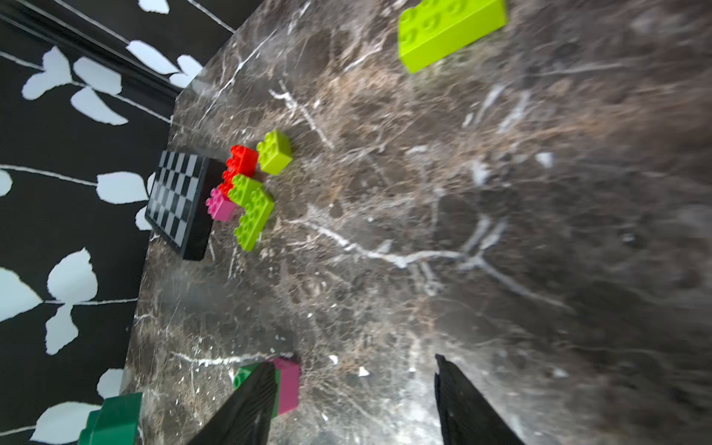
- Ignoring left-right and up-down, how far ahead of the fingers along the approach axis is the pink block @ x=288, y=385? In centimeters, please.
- approx. 6.7 centimeters
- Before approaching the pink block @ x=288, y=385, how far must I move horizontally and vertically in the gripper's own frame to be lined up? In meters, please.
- left by 0.054 meters / down by 0.111 meters
